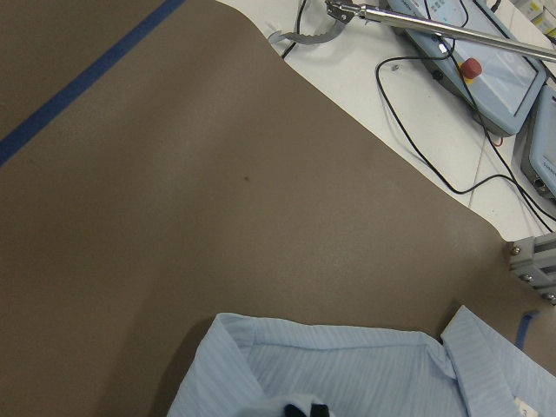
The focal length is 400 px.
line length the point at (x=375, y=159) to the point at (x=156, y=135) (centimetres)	18.4
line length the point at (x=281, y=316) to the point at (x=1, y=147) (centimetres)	19.1
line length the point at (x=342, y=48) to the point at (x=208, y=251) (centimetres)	40.3
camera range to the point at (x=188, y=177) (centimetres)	26.6
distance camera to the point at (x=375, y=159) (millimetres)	350
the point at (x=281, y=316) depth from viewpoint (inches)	10.3
